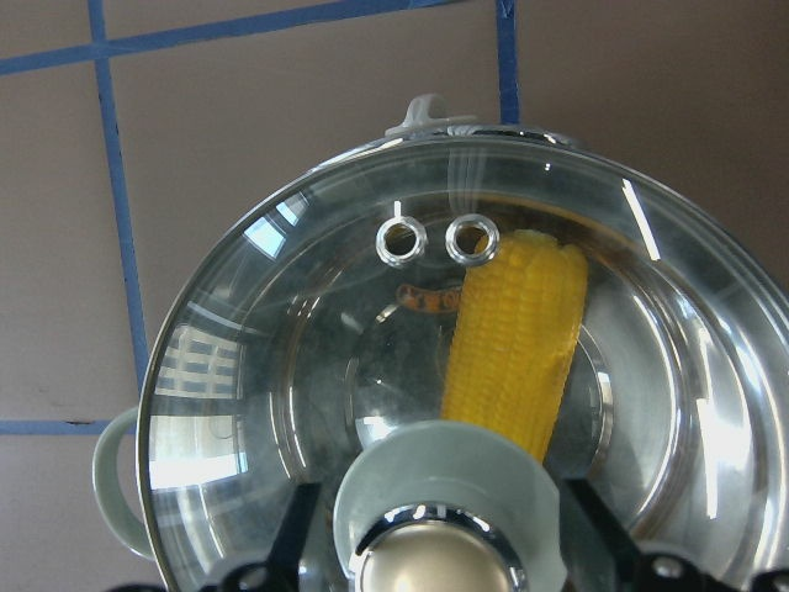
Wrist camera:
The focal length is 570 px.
Could you tell me the side and height adjustment to line the gripper up with the knob at x=433, y=569 (centimetres)? 0.3 left, 0.7 down
